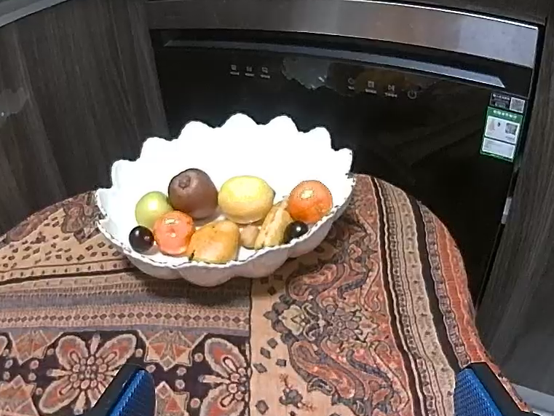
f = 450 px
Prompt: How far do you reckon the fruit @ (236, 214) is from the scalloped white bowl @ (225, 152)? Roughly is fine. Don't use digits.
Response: Five inches

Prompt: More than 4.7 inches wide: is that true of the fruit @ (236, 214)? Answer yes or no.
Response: No

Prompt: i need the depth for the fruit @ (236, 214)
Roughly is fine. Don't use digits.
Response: Nineteen inches

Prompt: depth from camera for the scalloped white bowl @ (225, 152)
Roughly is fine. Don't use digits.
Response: Twenty-three inches

